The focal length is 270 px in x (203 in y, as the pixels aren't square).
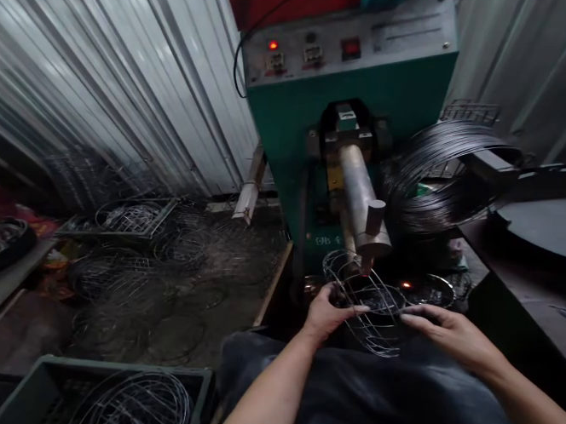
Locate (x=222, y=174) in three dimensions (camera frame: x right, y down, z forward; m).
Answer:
(-0.333, -0.261, 1.476)

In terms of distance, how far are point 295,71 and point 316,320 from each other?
0.571m

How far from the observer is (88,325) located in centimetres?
111.0

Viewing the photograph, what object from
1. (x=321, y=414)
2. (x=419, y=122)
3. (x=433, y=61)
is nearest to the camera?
(x=321, y=414)

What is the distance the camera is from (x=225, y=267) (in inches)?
51.36

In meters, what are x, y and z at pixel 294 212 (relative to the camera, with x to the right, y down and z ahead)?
(0.029, 0.005, 0.741)

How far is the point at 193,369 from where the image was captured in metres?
0.678

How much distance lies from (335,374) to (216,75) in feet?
4.226

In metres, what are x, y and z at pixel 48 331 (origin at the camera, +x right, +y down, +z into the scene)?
(-1.050, 0.706, 1.088)

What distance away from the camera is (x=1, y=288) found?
102.5 centimetres

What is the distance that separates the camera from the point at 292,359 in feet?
1.210

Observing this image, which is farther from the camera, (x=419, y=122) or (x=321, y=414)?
(x=419, y=122)

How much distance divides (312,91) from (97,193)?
1.299 meters

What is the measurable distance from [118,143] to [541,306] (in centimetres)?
170.4

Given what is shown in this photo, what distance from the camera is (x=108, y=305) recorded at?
1142 millimetres

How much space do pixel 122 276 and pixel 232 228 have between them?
0.603m

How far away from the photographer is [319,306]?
460 mm

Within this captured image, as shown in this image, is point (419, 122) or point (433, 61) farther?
point (419, 122)

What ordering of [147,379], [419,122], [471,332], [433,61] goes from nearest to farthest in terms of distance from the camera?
[471,332]
[433,61]
[419,122]
[147,379]

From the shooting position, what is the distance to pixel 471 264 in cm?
122.2

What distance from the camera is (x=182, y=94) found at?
1143 mm

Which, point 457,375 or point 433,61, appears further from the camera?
point 433,61

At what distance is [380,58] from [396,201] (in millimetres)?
317
